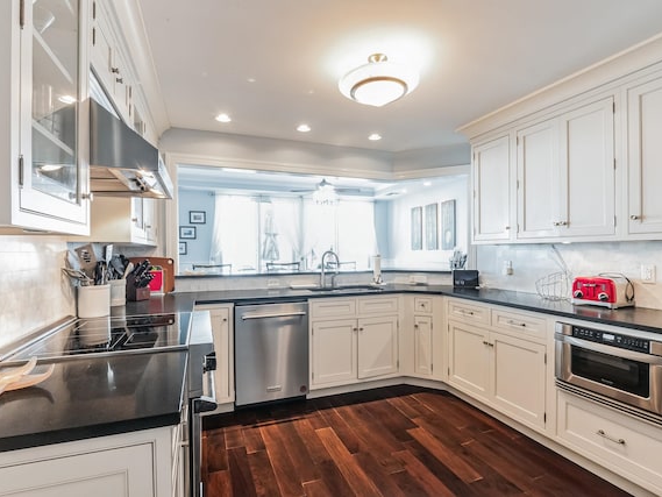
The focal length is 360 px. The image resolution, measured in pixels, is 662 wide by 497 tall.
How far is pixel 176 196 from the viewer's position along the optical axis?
3.30 meters

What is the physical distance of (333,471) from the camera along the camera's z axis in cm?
210

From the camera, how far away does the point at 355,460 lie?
86.9 inches

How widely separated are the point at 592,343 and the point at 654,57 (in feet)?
5.26

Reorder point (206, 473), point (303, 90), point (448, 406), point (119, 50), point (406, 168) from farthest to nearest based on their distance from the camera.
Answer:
1. point (406, 168)
2. point (448, 406)
3. point (303, 90)
4. point (206, 473)
5. point (119, 50)

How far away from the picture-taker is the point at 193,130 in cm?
329

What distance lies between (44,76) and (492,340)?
2882mm

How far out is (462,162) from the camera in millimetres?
3734

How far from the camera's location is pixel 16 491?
75 centimetres

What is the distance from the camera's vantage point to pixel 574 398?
2.13 m

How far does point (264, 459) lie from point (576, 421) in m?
1.88

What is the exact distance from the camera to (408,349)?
135 inches

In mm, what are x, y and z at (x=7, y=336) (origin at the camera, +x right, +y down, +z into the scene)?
(-1189, 325, 1322)

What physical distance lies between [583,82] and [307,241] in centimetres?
504

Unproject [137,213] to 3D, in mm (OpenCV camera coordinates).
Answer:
(-1249, -226, 2328)

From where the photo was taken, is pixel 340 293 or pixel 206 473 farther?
pixel 340 293

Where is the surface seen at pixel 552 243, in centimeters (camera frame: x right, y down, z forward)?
(175, -4, 285)

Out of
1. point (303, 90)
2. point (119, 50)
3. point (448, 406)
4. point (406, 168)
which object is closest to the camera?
point (119, 50)

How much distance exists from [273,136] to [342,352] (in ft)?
6.99

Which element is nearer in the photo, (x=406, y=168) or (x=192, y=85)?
(x=192, y=85)

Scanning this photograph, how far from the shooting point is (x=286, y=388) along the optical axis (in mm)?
3023

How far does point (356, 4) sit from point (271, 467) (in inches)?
98.6
